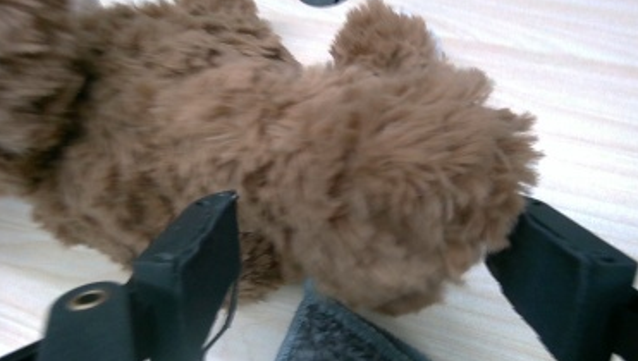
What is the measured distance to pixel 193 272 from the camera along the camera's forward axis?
0.069m

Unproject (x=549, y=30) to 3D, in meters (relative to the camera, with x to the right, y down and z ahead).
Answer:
(0.159, -0.103, 0.252)

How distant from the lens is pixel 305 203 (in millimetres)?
88

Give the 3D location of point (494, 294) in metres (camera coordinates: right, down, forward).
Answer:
(0.090, 0.059, 0.187)

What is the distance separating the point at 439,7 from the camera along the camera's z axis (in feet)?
0.901

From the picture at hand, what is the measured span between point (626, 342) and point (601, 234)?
161 mm

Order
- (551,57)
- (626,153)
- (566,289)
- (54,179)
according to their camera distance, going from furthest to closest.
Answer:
1. (551,57)
2. (626,153)
3. (54,179)
4. (566,289)

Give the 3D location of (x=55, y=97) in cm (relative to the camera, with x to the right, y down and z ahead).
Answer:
(-10.1, -3.2, 14.6)

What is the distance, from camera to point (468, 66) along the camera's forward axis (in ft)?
0.817

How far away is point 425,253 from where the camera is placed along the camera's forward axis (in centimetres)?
7.9

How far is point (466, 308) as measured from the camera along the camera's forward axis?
0.186 meters

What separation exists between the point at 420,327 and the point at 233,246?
0.133 meters

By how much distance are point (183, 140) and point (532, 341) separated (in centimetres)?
18.2

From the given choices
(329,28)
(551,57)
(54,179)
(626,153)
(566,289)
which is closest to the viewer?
(566,289)

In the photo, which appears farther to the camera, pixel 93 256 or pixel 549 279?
pixel 93 256

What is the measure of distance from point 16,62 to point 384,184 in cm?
13.2

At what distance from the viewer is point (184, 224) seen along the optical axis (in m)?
0.079

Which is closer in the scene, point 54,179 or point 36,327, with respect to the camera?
point 54,179

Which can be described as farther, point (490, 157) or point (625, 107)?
point (625, 107)

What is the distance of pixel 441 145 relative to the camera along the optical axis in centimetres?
7.9

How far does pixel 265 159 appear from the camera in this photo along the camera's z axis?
9.8 cm

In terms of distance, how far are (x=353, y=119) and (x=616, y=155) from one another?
0.204 metres
